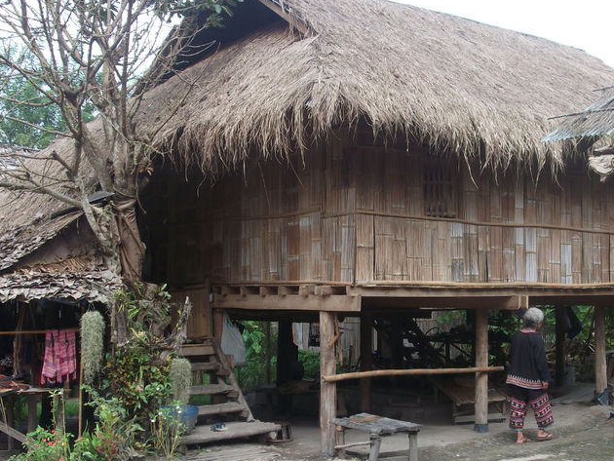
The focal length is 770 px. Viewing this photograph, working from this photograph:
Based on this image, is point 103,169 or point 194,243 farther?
point 194,243

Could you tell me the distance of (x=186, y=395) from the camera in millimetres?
8127

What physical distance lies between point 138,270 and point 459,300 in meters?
3.96

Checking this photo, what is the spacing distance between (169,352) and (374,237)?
255 cm

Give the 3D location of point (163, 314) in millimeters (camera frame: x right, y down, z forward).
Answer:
(-1526, 893, 8292)

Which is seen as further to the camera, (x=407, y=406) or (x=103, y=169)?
(x=407, y=406)

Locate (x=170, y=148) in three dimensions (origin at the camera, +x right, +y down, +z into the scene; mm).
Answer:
(-1657, -990, 9519)

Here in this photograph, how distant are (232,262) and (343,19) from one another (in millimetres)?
3482

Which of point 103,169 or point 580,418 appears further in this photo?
point 580,418

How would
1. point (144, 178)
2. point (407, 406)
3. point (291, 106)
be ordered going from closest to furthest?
point (291, 106)
point (144, 178)
point (407, 406)

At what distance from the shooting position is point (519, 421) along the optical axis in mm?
9138

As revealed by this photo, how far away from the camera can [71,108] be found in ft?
28.1

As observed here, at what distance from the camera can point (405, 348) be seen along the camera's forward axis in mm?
13218

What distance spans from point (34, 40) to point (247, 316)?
5.24m

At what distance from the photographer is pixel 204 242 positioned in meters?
11.0

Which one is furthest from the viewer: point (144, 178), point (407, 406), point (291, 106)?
point (407, 406)

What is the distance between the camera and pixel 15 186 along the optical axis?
27.4ft

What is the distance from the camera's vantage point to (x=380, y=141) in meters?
8.93

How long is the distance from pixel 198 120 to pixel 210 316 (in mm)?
2773

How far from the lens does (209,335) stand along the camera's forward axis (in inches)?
406

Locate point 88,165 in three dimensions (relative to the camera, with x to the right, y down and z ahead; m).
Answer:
(-3.02, -0.90, 10.90)

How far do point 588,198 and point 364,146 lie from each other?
379 centimetres

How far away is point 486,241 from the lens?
9.51 m
